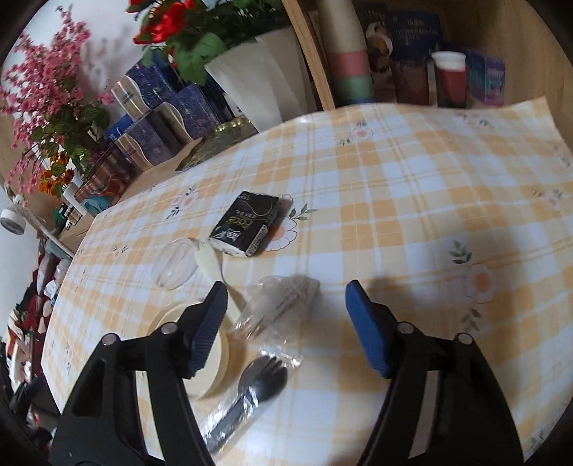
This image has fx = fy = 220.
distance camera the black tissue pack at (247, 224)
about 197 mm
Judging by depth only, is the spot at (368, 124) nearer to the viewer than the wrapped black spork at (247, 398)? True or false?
false
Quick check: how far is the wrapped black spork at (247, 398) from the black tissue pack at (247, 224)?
about 144 mm
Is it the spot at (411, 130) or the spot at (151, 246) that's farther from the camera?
the spot at (151, 246)
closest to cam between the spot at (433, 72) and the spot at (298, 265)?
the spot at (298, 265)
